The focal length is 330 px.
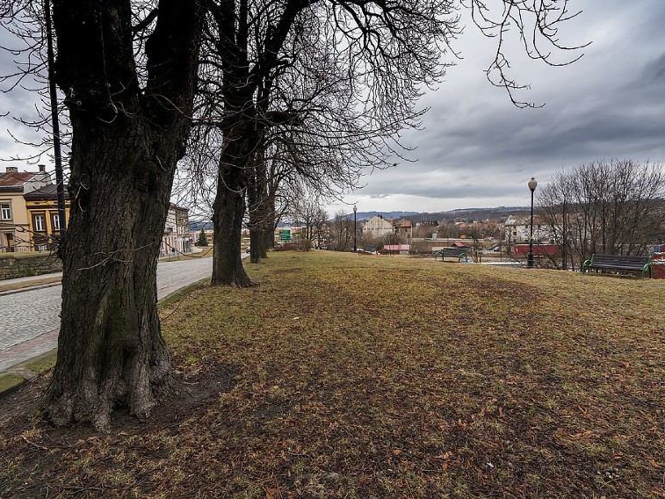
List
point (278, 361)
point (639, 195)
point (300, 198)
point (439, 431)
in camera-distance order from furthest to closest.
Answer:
point (639, 195)
point (300, 198)
point (278, 361)
point (439, 431)

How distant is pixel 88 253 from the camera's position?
2527 millimetres

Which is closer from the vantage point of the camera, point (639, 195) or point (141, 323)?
point (141, 323)

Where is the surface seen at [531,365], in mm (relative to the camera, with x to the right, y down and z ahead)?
(2078, 1210, 3402)

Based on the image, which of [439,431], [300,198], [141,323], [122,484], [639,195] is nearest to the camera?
[122,484]

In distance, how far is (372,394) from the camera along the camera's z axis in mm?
2927

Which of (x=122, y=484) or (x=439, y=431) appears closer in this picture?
(x=122, y=484)

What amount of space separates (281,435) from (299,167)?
18.6 feet

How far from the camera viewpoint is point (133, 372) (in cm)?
276

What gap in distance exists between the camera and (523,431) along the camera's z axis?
91.0 inches

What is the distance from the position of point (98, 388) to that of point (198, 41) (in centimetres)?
300

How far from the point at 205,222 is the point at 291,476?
26.7 feet

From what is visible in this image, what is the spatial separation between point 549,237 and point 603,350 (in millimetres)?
27219

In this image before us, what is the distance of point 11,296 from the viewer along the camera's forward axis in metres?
10.5

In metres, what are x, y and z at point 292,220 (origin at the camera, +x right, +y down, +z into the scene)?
(-2.25, -1.59, 18.26)

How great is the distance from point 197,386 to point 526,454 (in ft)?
9.13

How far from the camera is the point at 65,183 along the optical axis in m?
2.81

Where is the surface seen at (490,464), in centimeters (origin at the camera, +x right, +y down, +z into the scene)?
(98, 133, 202)

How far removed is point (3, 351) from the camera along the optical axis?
15.9ft

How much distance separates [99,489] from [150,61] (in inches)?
126

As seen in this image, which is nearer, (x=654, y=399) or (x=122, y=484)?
(x=122, y=484)

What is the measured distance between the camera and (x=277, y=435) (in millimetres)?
2382

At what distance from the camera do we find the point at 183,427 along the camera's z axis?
252 cm
